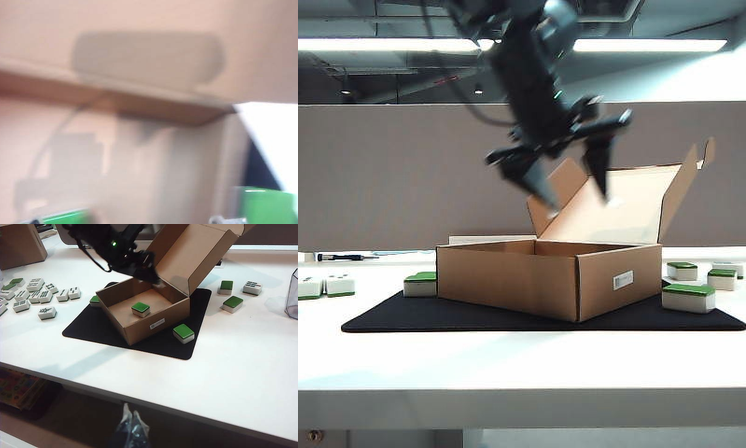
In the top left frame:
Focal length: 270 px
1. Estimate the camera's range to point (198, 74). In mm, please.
239 mm.
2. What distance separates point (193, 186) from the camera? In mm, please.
216 mm.
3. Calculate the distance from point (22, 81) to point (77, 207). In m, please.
0.097 m.
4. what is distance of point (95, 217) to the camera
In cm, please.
20.1 cm.
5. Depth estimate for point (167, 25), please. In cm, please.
24.3 cm.
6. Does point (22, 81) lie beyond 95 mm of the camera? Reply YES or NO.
YES.
